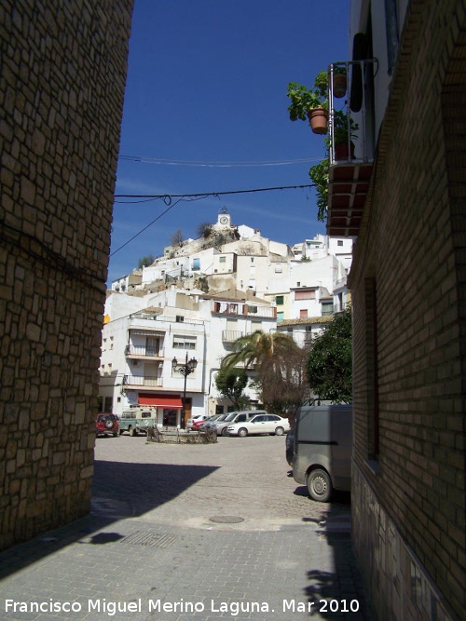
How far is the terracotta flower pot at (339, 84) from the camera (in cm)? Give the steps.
Opposite edges: (339, 73), (339, 98)
Actual size ≈ 34.3 cm
Size in the image = 98 − 73 = 25 px
Focal length ≈ 520 px
Distance from the camera = focal length × actual size / size in the image = 520 × 34.3 / 25 = 713.4 cm
